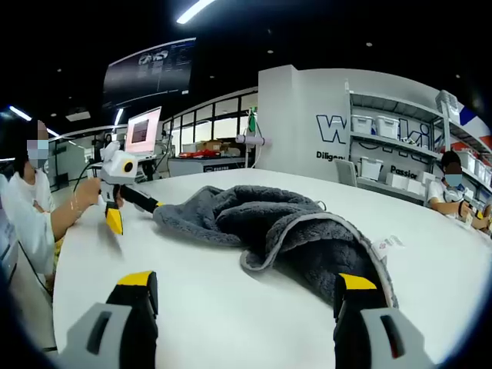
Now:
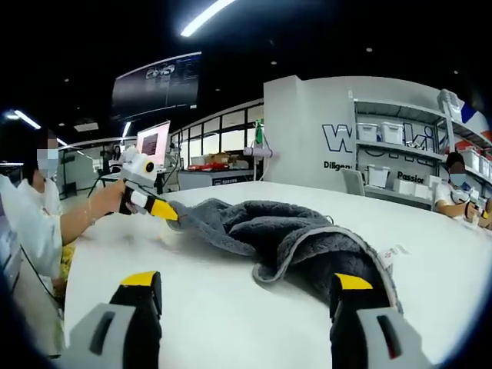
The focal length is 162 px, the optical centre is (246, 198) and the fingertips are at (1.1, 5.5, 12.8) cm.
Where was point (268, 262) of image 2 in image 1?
[256, 249]
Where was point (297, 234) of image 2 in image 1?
[287, 219]
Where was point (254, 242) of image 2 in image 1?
[242, 229]
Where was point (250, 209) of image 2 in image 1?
[239, 194]
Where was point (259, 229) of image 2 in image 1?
[247, 214]
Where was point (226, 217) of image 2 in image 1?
[216, 202]
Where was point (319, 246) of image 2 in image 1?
[310, 233]
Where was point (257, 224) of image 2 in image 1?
[245, 208]
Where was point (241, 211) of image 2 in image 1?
[231, 195]
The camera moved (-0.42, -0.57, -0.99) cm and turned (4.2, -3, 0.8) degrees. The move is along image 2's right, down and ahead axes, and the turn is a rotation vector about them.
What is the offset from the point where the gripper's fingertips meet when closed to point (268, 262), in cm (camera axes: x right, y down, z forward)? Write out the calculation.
In image 1: (256, 249)
Lens distortion: small
Without the rotation = (256, 249) rotated by (-4.2, 3, -0.8) degrees = (266, 262)
Parallax in x = 266 - 268 = -2 px, too small to triangulate
Depth by eye ≈ 23.8 cm
Right of the camera ≈ 3.4 cm
Down from the camera ≈ 10.0 cm
From the fingertips = (right, down, depth) - fingertips = (3.4, 10.0, 23.8) - (1.1, 5.5, 12.8) = (2.3, 4.5, 11.0) cm
Between the fingers? no
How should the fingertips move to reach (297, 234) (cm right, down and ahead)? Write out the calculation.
In image 1: (287, 219)
Lens distortion: small
Without the rotation = (287, 219) rotated by (-4.2, 3, -0.8) degrees = (297, 231)
Parallax in y = 231 - 234 = -3 px, too small to triangulate
Depth by eye ≈ 18.8 cm
Right of the camera ≈ 6.2 cm
Down from the camera ≈ 4.3 cm
From the fingertips = (right, down, depth) - fingertips = (6.2, 4.3, 18.8) - (1.1, 5.5, 12.8) = (5.1, -1.2, 6.0) cm
Between the fingers? no
